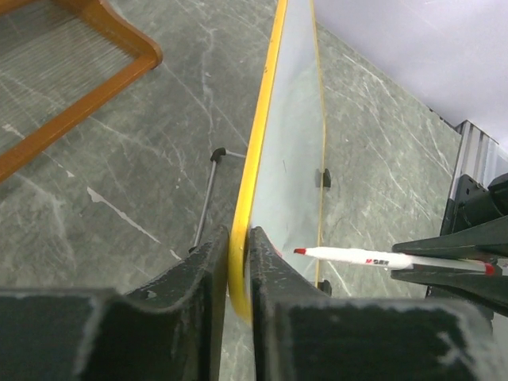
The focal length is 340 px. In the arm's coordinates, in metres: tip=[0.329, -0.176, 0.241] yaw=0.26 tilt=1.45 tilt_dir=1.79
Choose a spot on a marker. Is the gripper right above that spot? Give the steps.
Marker: at (394, 261)
Where the gripper would land: (239, 232)
Offset right in the picture ≈ 0.111 m
Offset up in the picture ≈ 0.014 m, ignoring height (the point only appears below the landing spot because of the viewpoint)
Picture right, in the arm's axes = (cos(yaw), sin(yaw)) = (cos(0.26), sin(0.26)) = (0.966, 0.257)
Picture up, in the arm's axes = (-sin(yaw), cos(yaw)) = (-0.257, 0.966)
Move = offset right · picture right + offset up · picture up = 0.111 · (0.966, 0.257) + 0.014 · (-0.257, 0.966) = (0.104, 0.042) m
New position = tip + move = (0.329, -0.176) + (0.104, 0.042) = (0.433, -0.134) m
Length of the move = √(0.104² + 0.042²) = 0.112 m
Lined up (within 0.02 m)? 0.112 ≥ 0.02, so no
